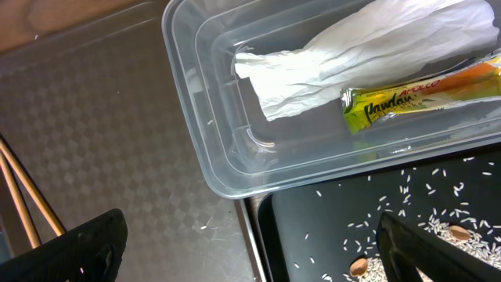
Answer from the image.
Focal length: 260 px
For a straight-on approach to the crumpled white paper napkin at (353, 47), what lateral and vertical repositioning does the gripper need first? Answer: 89 millimetres right, 53 millimetres up
Please tell me the depth of the crumpled white paper napkin at (353, 47) as seen from the camera. Answer: about 216 millimetres
